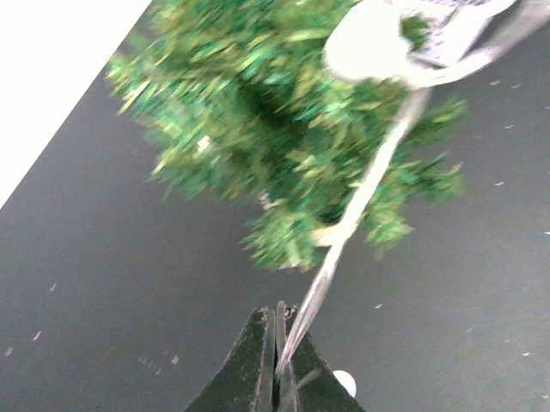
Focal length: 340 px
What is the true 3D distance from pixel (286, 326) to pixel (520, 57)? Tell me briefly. Roughly 18.2 inches in a straight line.
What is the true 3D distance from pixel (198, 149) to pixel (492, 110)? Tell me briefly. Roughly 13.9 inches in a straight line.
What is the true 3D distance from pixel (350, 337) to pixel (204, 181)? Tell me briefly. Roughly 8.7 inches in a straight line.
